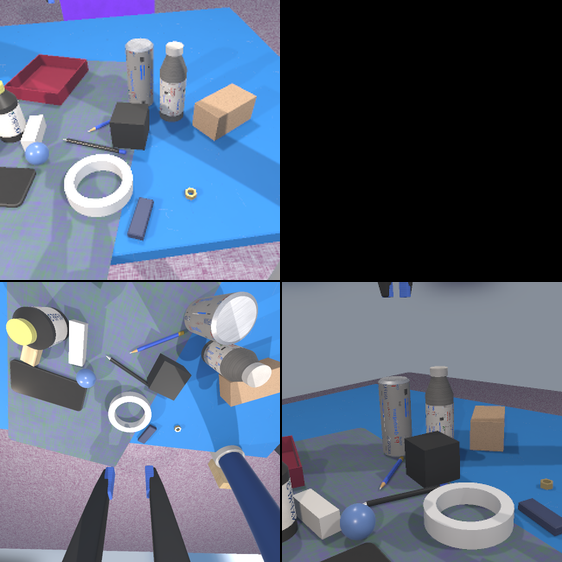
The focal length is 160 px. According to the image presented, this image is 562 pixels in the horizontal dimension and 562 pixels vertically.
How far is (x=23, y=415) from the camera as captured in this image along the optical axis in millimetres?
406

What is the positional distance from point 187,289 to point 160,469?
1.926 metres

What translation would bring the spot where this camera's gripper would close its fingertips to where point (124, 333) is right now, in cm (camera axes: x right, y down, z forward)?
(-2.1, -21.5, 16.3)

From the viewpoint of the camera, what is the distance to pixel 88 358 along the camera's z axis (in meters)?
0.330

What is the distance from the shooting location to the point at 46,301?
0.274 meters

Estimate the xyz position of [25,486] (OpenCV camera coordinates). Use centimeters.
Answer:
(-152.9, 86.0, 211.8)

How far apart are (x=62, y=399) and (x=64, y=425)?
8.5 centimetres

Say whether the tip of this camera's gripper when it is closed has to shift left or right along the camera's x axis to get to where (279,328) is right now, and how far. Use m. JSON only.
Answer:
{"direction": "right", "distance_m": 0.282}

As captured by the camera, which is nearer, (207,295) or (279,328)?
(207,295)

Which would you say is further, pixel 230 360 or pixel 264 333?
pixel 264 333

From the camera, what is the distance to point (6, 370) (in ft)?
1.118

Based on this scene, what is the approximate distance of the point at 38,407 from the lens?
394mm

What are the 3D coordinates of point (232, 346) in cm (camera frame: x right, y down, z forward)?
(14.8, -12.0, 25.3)

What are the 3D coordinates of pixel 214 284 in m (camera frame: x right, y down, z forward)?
(0.127, -0.232, 0.268)

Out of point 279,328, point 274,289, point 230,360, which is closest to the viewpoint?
point 230,360

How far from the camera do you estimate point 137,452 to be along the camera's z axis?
1.803 metres

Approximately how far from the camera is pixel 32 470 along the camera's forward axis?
193.2 cm

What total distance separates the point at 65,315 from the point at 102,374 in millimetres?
120

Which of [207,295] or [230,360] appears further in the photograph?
[207,295]

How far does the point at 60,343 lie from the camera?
313 mm

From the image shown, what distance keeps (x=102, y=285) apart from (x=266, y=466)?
8.386ft

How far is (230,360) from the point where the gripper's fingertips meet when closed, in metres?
0.219

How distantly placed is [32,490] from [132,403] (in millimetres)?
2513

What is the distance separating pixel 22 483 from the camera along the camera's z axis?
6.815ft

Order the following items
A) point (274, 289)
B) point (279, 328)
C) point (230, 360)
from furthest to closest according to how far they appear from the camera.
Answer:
point (279, 328), point (274, 289), point (230, 360)

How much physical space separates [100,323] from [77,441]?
31.5 centimetres
